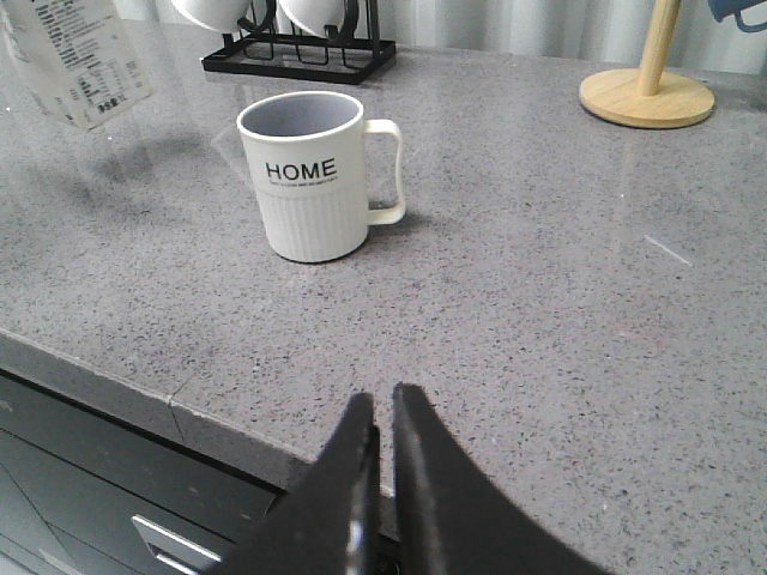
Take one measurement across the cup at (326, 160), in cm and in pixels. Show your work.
Actual size ≈ 11.2 cm
Edge pixels: (308, 91), (351, 251)
Apparent size = sqrt((351 - 308)^2 + (251 - 91)^2) = 166 px
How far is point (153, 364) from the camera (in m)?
0.34
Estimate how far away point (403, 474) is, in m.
0.09
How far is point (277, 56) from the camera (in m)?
0.78
